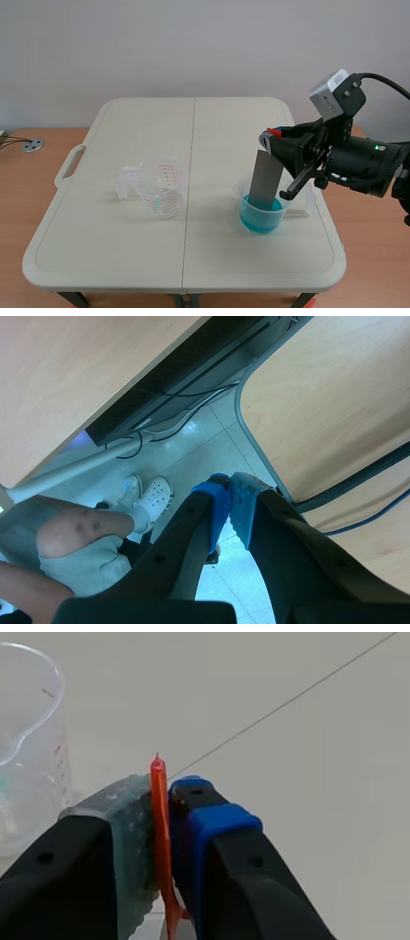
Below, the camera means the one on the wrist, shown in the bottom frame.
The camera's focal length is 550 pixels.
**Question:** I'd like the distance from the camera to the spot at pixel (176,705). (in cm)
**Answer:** 38.9

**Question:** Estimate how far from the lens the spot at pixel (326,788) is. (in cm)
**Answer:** 34.6

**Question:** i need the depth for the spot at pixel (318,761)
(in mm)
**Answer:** 359

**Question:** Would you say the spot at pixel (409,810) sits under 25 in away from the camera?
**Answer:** Yep.

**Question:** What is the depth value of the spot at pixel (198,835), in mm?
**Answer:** 102

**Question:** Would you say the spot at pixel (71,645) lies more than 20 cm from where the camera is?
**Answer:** Yep.

